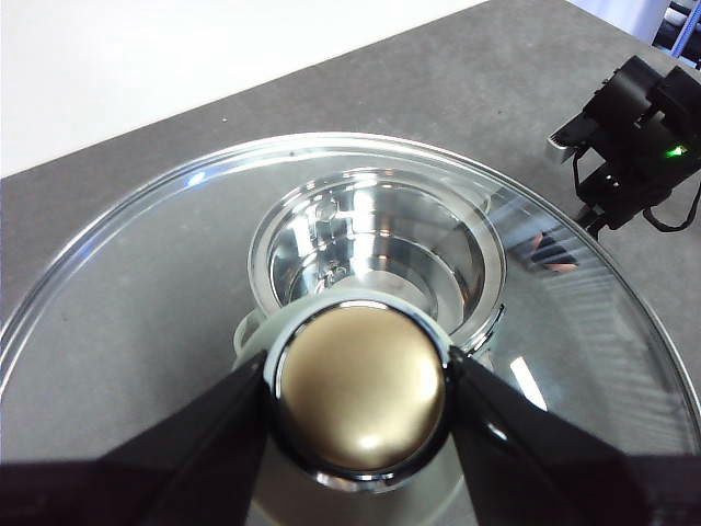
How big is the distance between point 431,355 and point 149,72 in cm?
77.1

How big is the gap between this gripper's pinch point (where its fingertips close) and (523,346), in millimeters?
461

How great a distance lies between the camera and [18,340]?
0.173 m

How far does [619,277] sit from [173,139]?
71.8 cm

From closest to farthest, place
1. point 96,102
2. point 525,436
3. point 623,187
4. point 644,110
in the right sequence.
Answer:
point 525,436, point 644,110, point 623,187, point 96,102

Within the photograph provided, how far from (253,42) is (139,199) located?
710 mm

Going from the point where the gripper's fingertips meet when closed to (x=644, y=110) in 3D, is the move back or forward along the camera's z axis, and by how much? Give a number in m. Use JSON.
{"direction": "forward", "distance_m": 0.321}

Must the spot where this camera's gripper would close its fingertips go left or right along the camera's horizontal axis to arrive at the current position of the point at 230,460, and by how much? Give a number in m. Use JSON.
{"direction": "left", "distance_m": 0.024}

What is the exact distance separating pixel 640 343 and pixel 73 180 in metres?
0.751

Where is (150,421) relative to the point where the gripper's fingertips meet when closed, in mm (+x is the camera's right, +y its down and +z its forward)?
(-209, 132, 370)

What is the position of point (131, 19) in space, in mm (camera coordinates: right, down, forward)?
(-305, -329, 672)

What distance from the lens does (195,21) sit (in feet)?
2.384

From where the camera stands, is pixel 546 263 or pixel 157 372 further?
pixel 157 372

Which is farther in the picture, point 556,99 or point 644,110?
point 556,99

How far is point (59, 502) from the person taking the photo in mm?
52

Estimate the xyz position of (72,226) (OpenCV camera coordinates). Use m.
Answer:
(-0.380, -0.050, 0.665)

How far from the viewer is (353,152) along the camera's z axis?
0.777 feet

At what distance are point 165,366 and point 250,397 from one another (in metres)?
0.481

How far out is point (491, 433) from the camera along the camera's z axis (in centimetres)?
9.3

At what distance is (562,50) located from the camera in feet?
3.057

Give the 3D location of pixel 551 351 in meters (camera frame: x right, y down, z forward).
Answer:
(0.212, 0.097, 0.550)

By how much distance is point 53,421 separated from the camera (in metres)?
0.502

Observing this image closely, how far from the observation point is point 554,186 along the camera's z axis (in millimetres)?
705

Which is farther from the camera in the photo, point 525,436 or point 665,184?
point 665,184

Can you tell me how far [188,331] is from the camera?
0.565 metres

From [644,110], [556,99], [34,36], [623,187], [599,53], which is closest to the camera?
[644,110]

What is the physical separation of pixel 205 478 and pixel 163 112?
81.8cm
